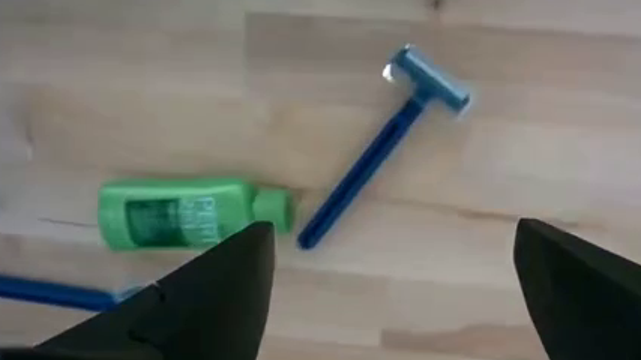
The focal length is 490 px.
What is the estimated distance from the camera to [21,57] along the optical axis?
27.3 cm

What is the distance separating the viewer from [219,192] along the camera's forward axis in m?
0.247

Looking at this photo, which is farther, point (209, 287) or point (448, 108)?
point (448, 108)

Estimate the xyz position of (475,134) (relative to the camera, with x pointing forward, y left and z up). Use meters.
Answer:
(0.238, -0.077, 0.023)

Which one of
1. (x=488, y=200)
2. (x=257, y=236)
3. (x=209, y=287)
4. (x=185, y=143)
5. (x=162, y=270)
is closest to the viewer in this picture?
(x=209, y=287)

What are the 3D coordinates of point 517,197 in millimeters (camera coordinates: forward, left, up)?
(242, -100, -9)

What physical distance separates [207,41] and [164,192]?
0.080 metres

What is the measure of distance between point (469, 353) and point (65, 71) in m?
0.268

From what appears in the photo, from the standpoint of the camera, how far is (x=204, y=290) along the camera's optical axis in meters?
0.074

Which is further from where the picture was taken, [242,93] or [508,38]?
[242,93]

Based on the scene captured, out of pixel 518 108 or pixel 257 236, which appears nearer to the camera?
pixel 257 236

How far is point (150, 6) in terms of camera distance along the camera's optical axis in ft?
0.830

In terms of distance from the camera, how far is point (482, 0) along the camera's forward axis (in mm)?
223

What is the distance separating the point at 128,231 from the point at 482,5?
0.208 meters

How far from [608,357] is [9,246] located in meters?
0.326

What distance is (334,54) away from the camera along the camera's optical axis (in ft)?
0.793

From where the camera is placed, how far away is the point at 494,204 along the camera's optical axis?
0.804 feet

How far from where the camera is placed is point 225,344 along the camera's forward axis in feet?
0.261

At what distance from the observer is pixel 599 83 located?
0.726 ft

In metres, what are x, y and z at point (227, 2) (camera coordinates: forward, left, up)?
(0.245, 0.046, 0.089)

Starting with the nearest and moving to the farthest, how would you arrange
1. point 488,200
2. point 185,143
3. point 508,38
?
point 508,38
point 488,200
point 185,143

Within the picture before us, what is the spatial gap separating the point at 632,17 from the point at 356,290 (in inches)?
7.61

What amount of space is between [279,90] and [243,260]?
17.6 centimetres
